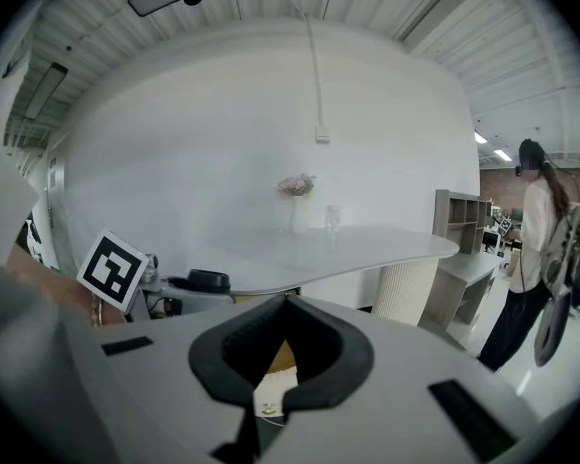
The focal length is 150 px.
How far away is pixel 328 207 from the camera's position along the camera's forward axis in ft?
2.708

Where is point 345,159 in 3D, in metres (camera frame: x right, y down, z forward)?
(0.350, -0.453, 0.855)

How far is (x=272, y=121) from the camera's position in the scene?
2.574 feet

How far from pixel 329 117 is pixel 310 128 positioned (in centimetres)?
15.5

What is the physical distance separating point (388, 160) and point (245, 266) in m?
1.093

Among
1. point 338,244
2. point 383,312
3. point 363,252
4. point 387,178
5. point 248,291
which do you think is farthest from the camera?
point 387,178

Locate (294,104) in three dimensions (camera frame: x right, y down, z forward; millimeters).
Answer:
(29, -798, 767)

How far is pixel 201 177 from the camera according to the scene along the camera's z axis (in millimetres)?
827

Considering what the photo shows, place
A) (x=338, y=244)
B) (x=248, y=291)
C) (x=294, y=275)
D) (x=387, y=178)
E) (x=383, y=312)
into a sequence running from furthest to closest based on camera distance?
(x=387, y=178) → (x=383, y=312) → (x=338, y=244) → (x=294, y=275) → (x=248, y=291)

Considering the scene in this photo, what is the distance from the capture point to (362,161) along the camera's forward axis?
0.862 m

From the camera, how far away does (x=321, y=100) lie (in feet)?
2.515

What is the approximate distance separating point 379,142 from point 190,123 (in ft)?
4.193

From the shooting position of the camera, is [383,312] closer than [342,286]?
Yes

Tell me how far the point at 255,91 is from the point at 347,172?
80.0cm

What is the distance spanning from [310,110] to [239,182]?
640mm

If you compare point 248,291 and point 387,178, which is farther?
point 387,178

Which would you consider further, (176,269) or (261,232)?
(176,269)

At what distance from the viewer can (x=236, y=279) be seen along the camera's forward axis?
36.3 cm

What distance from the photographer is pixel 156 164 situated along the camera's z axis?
0.781m

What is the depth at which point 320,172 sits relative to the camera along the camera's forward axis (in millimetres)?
865

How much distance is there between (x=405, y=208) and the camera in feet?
3.090

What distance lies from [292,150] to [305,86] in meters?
0.479

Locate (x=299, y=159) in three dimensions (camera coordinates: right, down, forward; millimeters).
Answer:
(57, -433, 843)
